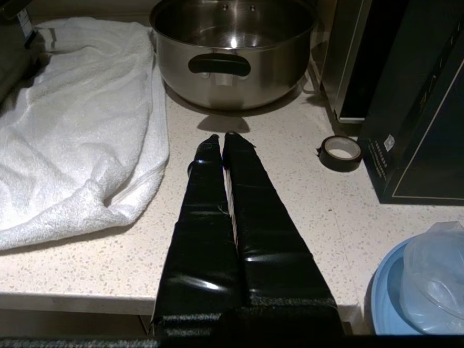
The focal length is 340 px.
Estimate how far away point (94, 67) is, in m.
0.62
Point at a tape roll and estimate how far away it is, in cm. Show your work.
Pixel: (336, 143)
Edges: (321, 144), (359, 163)
Apparent size = sqrt((359 - 321)^2 + (163 - 144)^2) = 42 px
Actual size: about 5.1 cm
Distance from the camera = focal length * actual size / apparent size = 340 * 5.1 / 42 = 41.3 cm
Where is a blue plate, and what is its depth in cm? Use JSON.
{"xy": [390, 323], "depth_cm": 28.5}
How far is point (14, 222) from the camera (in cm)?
38.3
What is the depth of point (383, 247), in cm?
35.8
